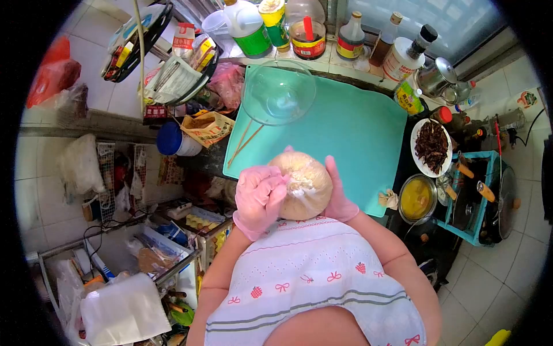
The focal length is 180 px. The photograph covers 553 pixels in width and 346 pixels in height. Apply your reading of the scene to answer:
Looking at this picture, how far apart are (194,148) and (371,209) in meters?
0.778

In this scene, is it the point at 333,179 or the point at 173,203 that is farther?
the point at 173,203

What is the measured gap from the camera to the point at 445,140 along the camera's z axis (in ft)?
1.546

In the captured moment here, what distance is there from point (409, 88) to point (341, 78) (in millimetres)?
261

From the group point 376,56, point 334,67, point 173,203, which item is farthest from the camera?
point 173,203

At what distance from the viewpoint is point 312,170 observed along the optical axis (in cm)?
29.6

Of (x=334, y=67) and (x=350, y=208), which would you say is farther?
(x=334, y=67)

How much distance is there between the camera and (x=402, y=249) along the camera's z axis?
0.330 meters

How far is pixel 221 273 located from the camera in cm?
31.4

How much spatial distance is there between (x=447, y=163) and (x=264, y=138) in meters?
0.763

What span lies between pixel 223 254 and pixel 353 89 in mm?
703

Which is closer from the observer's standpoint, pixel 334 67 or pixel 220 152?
pixel 334 67

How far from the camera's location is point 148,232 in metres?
0.664

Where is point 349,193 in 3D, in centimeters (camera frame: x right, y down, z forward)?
(24.1, 5.1, 65.2)

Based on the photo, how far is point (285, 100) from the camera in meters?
0.652

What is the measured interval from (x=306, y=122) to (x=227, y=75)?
0.370m

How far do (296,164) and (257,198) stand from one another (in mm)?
89

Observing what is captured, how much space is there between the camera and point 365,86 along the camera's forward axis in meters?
0.581

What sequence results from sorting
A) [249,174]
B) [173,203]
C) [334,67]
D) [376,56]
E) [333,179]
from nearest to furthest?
1. [249,174]
2. [333,179]
3. [376,56]
4. [334,67]
5. [173,203]

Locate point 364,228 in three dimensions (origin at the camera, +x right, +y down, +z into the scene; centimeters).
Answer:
(16.3, 10.1, 33.9)

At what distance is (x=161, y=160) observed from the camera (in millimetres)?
909

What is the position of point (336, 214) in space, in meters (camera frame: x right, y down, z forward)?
(0.101, 0.071, 0.349)

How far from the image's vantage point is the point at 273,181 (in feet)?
0.929
